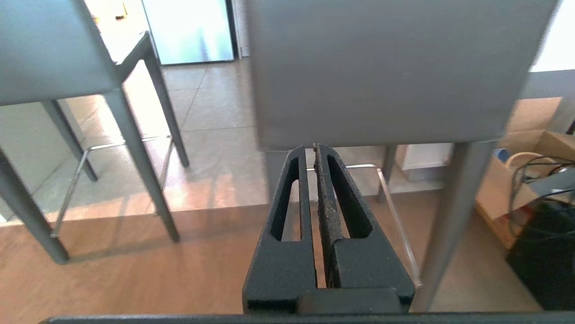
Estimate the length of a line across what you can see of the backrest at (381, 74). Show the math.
Real size ~ 36.1 cm
Edges: (252, 74), (526, 74)
Size in pixels = 526 - 252 = 274 px
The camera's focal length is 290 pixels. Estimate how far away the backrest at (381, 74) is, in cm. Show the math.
Distance from the camera = focal length * real size / size in pixels = 290 * 36.1 / 274 = 38.2 cm
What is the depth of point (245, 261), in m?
0.88
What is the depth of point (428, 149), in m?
1.06
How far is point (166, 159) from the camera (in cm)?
110.0
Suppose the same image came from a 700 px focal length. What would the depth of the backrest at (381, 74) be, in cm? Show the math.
Distance from the camera = focal length * real size / size in pixels = 700 * 36.1 / 274 = 92.2 cm
